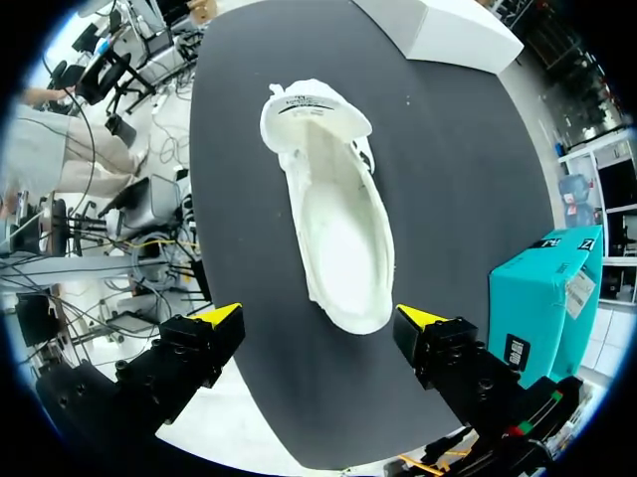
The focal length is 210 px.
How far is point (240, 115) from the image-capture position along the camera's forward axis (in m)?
0.267

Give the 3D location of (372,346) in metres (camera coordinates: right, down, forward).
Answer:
(0.071, 0.151, 0.250)

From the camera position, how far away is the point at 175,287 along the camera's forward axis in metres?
0.813

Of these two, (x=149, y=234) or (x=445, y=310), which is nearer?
(x=445, y=310)

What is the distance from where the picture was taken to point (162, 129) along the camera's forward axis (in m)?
1.059

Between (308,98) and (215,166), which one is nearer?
(308,98)

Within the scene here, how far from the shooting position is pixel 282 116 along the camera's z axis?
0.366 feet

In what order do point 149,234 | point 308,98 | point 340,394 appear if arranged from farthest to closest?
point 149,234 > point 340,394 > point 308,98

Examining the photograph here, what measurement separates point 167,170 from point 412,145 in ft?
4.537

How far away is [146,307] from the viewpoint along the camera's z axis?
0.680 m

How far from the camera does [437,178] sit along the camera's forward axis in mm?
258

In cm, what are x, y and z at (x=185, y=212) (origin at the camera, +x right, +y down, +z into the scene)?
(-65.8, -10.9, 87.7)

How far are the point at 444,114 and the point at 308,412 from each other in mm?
534

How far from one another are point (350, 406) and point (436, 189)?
353mm

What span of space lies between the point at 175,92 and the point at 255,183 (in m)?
1.681

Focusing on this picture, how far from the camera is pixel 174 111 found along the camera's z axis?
41.94 inches

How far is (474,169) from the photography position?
258 millimetres
